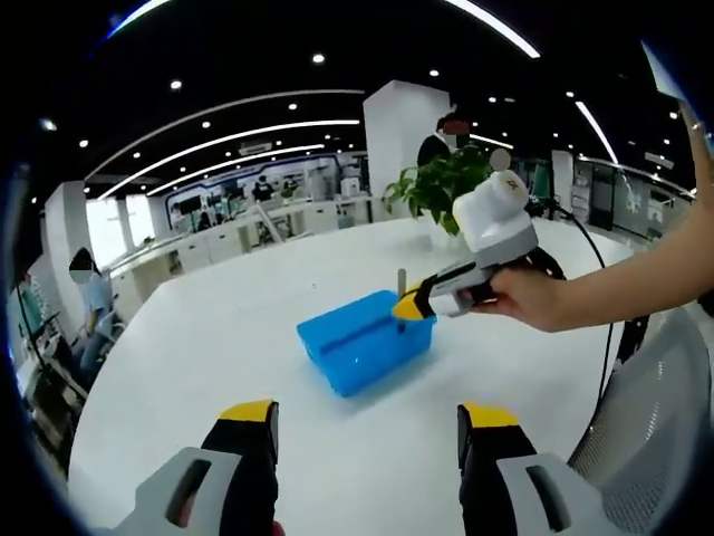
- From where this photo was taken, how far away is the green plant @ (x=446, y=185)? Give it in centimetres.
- about 57 centimetres
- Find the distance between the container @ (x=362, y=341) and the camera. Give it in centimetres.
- about 36 centimetres
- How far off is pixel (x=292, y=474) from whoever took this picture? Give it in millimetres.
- about 177 millimetres
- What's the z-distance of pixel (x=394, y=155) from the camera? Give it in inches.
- about 108 inches
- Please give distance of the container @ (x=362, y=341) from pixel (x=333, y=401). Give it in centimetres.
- about 12 centimetres
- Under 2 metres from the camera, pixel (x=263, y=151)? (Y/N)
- N
